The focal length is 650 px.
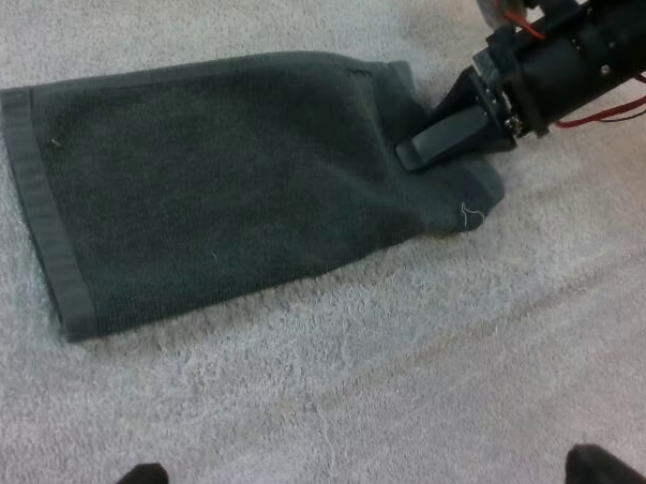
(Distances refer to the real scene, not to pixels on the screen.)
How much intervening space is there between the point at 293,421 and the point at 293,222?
9.5 centimetres

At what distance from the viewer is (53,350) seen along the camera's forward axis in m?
0.269

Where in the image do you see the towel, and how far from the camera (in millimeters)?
(227, 176), 320 millimeters

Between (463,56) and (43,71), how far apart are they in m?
0.244

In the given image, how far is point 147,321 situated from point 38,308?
4.4cm

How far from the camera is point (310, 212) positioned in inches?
12.84

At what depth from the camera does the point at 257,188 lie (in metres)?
0.322

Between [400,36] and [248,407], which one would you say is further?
[400,36]

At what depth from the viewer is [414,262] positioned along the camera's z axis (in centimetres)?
33.9

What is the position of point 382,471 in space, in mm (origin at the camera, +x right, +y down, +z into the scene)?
(27, 104, 295)

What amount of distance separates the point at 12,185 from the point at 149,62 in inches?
3.60

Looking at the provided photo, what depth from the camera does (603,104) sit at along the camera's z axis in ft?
1.465

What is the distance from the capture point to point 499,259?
0.358m

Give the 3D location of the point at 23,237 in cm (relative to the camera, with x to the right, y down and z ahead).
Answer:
(-12.6, -0.2, 28.0)

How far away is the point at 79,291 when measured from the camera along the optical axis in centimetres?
27.3

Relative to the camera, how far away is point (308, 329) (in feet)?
1.010

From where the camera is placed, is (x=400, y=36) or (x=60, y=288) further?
(x=400, y=36)

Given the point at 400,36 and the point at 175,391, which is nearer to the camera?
the point at 175,391
